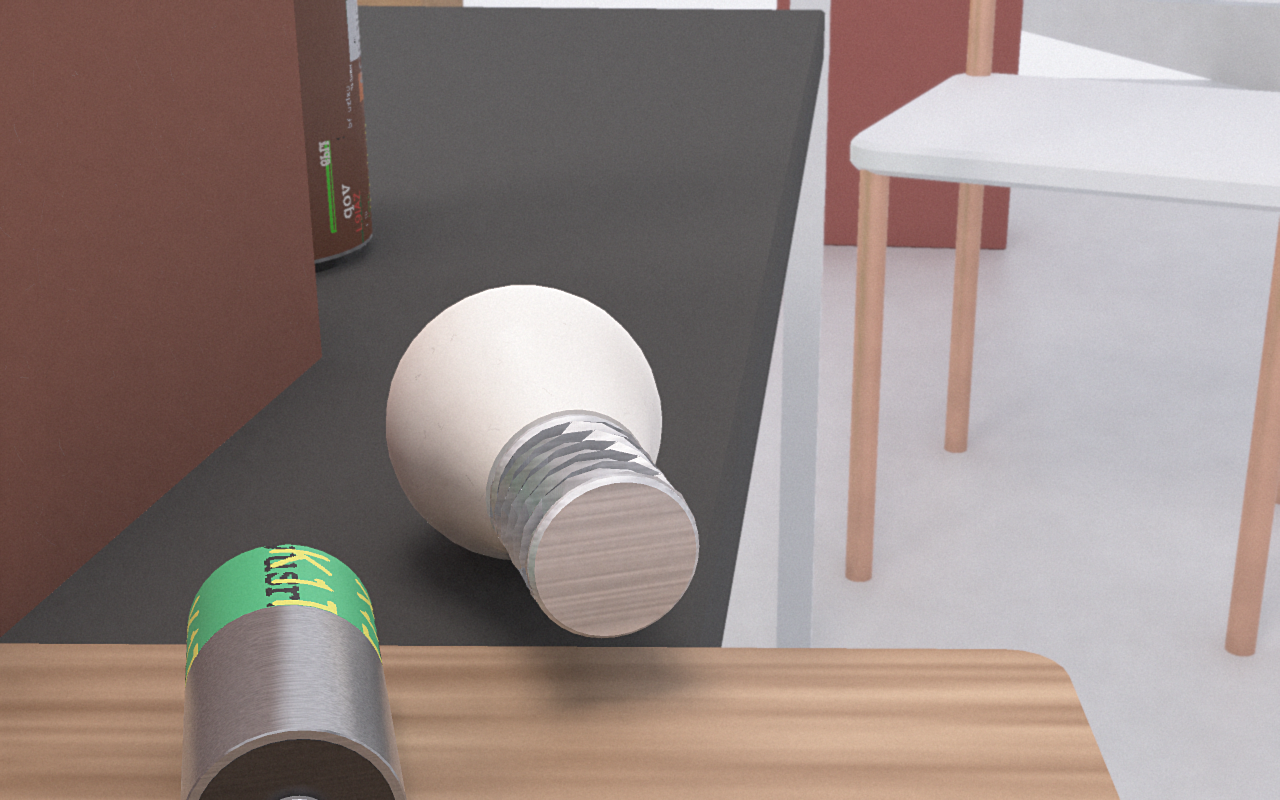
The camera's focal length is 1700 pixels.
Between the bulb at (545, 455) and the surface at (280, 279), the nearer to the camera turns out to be the bulb at (545, 455).
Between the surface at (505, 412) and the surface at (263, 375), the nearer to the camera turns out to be the surface at (505, 412).
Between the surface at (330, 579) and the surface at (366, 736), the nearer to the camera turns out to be the surface at (366, 736).
